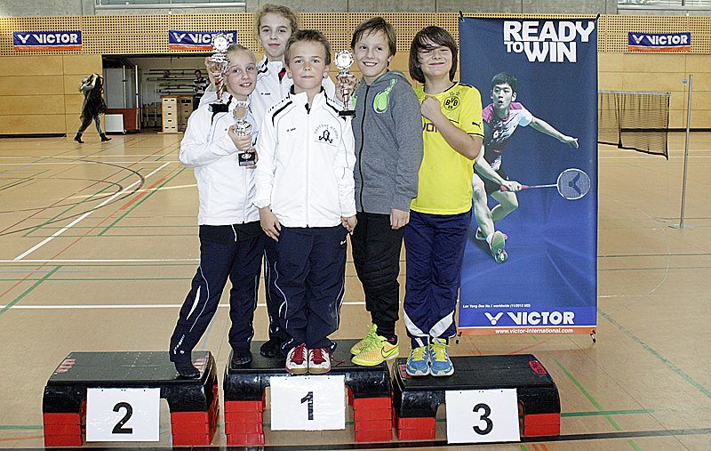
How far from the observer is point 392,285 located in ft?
10.2

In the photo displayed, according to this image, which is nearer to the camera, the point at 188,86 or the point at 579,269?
the point at 579,269

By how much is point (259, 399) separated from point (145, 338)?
4.65 feet

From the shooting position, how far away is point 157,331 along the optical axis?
4.18 m

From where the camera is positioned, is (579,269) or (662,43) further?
(662,43)

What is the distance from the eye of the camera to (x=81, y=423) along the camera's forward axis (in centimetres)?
290

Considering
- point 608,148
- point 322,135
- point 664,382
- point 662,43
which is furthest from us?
point 662,43

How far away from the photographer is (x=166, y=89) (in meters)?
23.5

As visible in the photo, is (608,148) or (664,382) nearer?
(664,382)

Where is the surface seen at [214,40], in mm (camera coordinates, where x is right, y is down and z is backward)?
(-518, -679, -2686)

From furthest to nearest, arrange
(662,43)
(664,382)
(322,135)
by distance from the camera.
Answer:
(662,43) > (664,382) > (322,135)

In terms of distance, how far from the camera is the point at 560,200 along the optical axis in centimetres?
388

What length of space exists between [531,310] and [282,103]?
188 centimetres

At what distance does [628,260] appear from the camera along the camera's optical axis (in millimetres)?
5918

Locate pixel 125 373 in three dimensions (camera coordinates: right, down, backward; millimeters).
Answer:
(-925, 594, -2943)

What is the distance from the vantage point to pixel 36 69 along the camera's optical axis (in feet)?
68.4

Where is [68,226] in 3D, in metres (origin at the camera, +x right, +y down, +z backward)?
(-2.92, 0.01, -7.44)

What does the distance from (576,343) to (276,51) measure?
7.31ft

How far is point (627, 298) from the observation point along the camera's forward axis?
483cm

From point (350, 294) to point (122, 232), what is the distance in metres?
3.14

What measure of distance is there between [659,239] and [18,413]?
18.2 ft

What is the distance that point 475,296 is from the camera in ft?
12.8

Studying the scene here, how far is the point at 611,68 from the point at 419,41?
64.4ft
